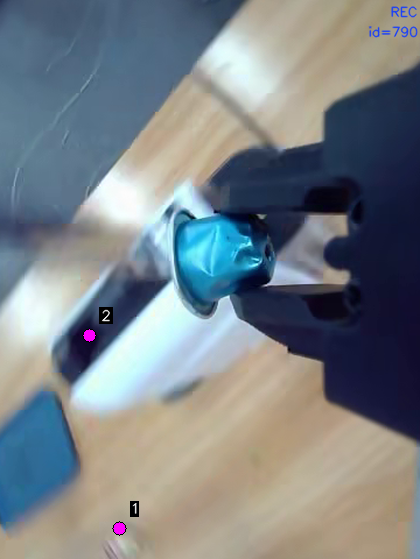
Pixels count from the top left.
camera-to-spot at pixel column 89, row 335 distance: 30.2 centimetres
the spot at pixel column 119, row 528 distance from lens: 53.9 centimetres
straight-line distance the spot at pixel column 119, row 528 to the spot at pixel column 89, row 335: 39.4 centimetres
